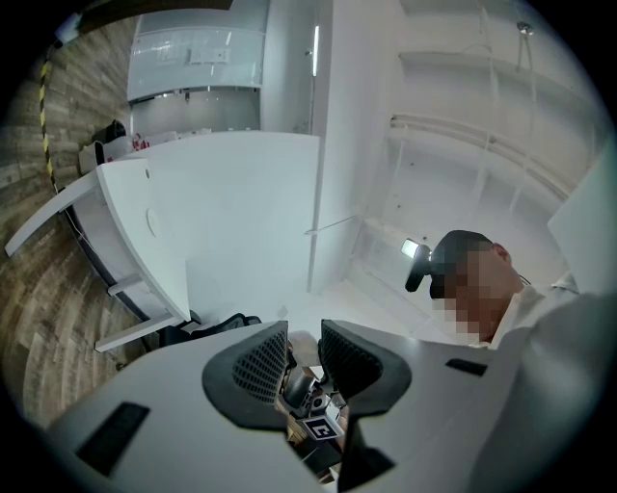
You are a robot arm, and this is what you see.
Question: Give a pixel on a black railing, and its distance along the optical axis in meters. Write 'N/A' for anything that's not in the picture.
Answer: N/A

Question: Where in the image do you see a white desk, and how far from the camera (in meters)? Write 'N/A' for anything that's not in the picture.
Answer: (223, 192), 0.98m

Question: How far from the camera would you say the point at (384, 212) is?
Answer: About 2.20m

